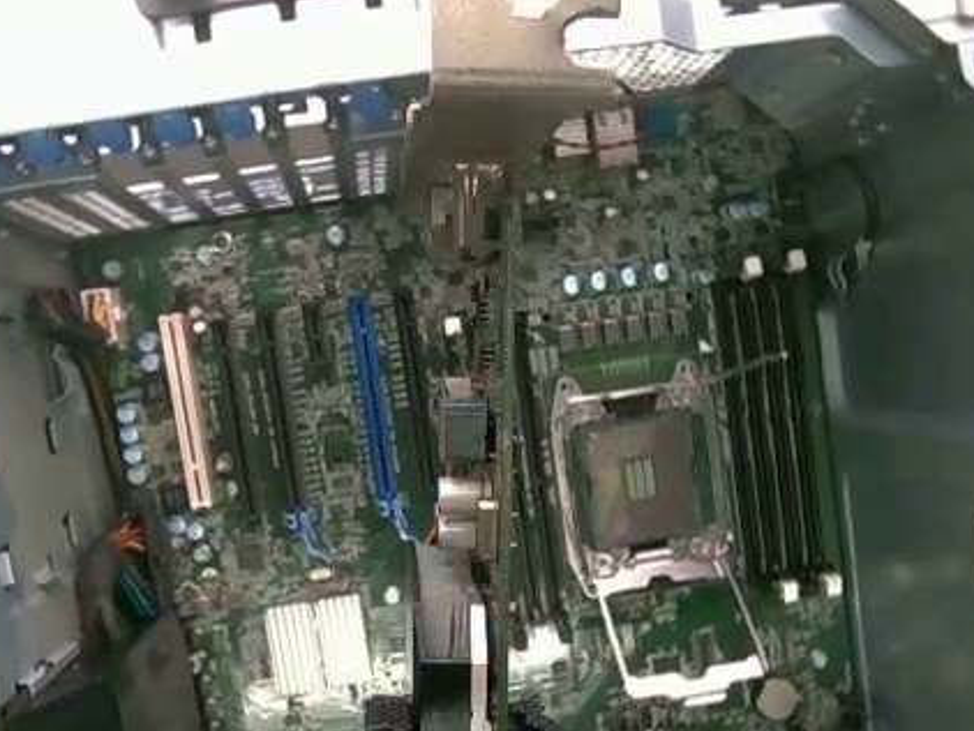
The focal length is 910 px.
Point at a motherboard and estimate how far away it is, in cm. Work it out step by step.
Pixel: (294, 353)
Edges: (163, 547), (820, 406)
Size in the image = √((820 - 163)² + (547 - 406)²) = 672 px
Actual size ≈ 30.5 cm
Depth = focal length · actual size / size in the image = 910 · 30.5 / 672 = 41.3 cm
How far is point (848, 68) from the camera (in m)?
0.29
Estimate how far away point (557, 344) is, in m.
0.41
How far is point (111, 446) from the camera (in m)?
0.41
